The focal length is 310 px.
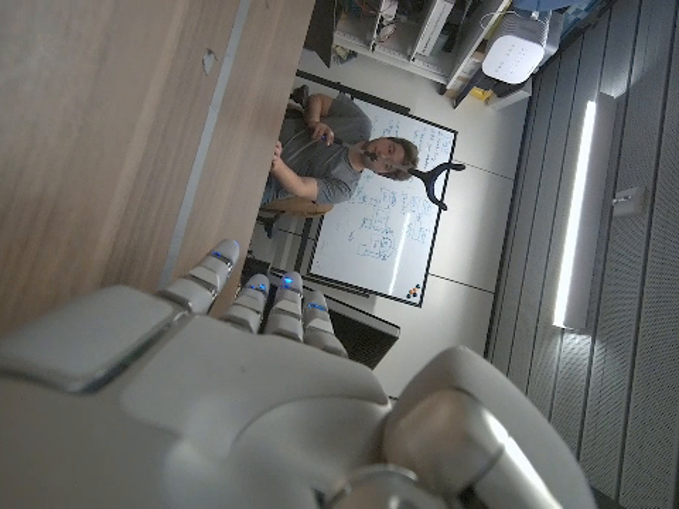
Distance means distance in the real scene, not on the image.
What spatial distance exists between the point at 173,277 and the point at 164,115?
12.0 cm

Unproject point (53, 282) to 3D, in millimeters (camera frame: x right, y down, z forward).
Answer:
(-126, 11, 142)

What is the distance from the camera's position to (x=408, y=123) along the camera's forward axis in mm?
2213

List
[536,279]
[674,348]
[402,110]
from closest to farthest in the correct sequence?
[674,348] → [536,279] → [402,110]

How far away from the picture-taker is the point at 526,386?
1829mm

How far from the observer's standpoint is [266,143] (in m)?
0.455

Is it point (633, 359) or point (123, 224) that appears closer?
point (123, 224)

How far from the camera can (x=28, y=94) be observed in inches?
4.45

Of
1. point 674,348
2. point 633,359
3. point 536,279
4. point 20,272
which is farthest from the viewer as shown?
point 536,279

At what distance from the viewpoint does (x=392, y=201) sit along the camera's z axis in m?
2.102

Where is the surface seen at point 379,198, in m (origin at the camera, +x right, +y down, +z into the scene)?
(0.273, -0.343, 2.092)

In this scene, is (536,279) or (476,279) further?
(476,279)

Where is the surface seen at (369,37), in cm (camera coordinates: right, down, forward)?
(22.4, -144.7, 229.3)

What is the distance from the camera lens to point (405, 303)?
203.5 centimetres

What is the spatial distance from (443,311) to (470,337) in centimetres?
27.0

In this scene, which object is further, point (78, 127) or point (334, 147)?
point (334, 147)

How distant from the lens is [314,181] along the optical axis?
4.682ft

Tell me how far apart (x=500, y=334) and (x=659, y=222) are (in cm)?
109.0

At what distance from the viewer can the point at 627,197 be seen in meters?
1.515

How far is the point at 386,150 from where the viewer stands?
138.5 centimetres

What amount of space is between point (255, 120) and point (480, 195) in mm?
2414

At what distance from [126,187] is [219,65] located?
131mm

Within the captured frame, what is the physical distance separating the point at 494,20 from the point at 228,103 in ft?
7.486
